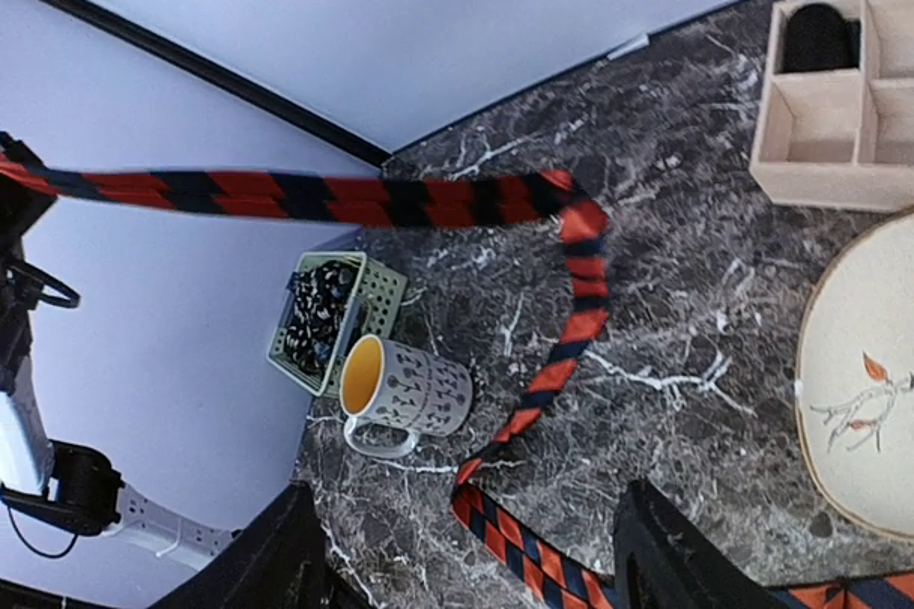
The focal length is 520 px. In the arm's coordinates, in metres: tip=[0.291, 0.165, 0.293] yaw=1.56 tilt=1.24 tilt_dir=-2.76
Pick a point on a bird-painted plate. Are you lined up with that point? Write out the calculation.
Bird-painted plate: at (880, 345)
Spot straight below the gripper: (808, 507)
Error right in the picture ~ 0.074 m
Error up in the picture ~ 0.081 m
Picture right, in the arm's axes = (cos(yaw), sin(yaw)) = (cos(1.56), sin(1.56)) = (0.011, 1.000)
Picture up, in the arm's axes = (-sin(yaw), cos(yaw)) = (-1.000, 0.011)
Move = error right * picture right + error up * picture up = 0.074 * (0.011, 1.000) + 0.081 * (-1.000, 0.011) = (-0.080, 0.075) m
Target = tip + move = (0.291, 0.165) + (-0.080, 0.075) = (0.211, 0.240) m
Length of the move = sqrt((-0.080)**2 + 0.075**2) = 0.110 m
Lined up (within 0.02 m)? 0.110 >= 0.02, so no
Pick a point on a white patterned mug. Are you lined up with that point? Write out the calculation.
White patterned mug: at (409, 390)
Spot straight below the gripper: (808, 507)
Error right in the picture ~ -0.314 m
Error up in the picture ~ 0.161 m
Picture right, in the arm's axes = (cos(yaw), sin(yaw)) = (cos(1.56), sin(1.56)) = (0.011, 1.000)
Picture up, in the arm's axes = (-sin(yaw), cos(yaw)) = (-1.000, 0.011)
Move = error right * picture right + error up * picture up = -0.314 * (0.011, 1.000) + 0.161 * (-1.000, 0.011) = (-0.164, -0.312) m
Target = tip + move = (0.291, 0.165) + (-0.164, -0.312) = (0.127, -0.147) m
Length of the move = sqrt((-0.164)**2 + (-0.312)**2) = 0.352 m
Lined up (within 0.02 m)? 0.352 >= 0.02, so no
